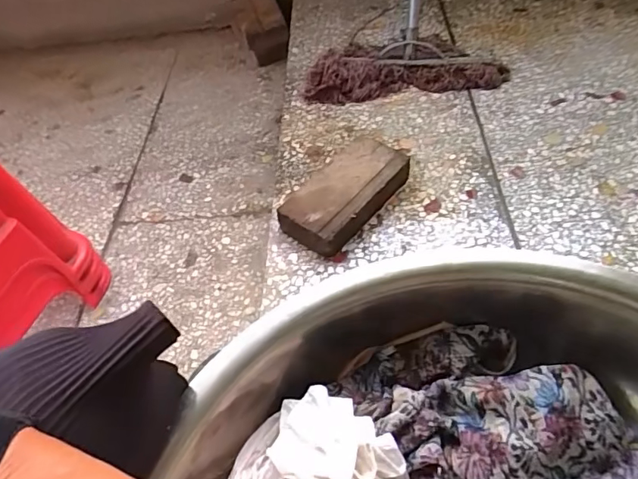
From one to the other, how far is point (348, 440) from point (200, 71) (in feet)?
3.641

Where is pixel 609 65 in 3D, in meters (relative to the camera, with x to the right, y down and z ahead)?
(0.594, -0.355, 0.975)

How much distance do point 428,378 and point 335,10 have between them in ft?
3.373

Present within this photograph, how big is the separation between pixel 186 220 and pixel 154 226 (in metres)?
0.064

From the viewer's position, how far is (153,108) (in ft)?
3.857

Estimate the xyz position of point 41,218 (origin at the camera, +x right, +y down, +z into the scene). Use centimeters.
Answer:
(-42.5, -3.2, 73.4)

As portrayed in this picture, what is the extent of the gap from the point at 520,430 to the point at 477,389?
5.4cm

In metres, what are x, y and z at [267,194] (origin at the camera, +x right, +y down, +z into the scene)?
(-0.104, -0.090, 0.957)

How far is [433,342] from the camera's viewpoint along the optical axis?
54.4 centimetres

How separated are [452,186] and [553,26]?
1.944ft

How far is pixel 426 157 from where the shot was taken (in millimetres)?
849

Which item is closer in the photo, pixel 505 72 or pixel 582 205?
pixel 582 205

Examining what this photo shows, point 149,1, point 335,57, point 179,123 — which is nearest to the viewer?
point 335,57

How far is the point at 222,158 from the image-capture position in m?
1.044

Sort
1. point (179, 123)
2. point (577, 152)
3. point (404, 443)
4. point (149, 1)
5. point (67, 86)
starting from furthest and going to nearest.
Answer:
point (149, 1) > point (67, 86) > point (179, 123) > point (577, 152) > point (404, 443)

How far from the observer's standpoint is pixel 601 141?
0.834m

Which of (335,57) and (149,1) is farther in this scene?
(149,1)

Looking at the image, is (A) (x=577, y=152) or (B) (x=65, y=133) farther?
(B) (x=65, y=133)

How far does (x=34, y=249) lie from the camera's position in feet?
2.305

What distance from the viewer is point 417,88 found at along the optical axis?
975 mm

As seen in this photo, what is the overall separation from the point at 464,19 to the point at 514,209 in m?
0.609

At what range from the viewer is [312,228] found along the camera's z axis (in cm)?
70.1

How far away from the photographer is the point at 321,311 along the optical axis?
0.491 m
